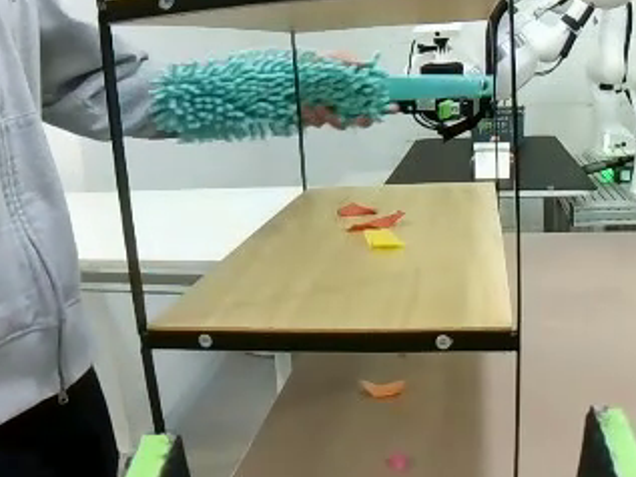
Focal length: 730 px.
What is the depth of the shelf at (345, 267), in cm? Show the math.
Physical size: about 19.6 cm
Edge pixels: (213, 267), (512, 267)
Apparent size = 512 - 213 = 299 px
Distance = focal length * physical size / apparent size = 730 * 19.6 / 299 = 47.9 cm
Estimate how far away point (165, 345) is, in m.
0.38
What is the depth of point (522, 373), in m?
0.65
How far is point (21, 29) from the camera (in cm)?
62.2
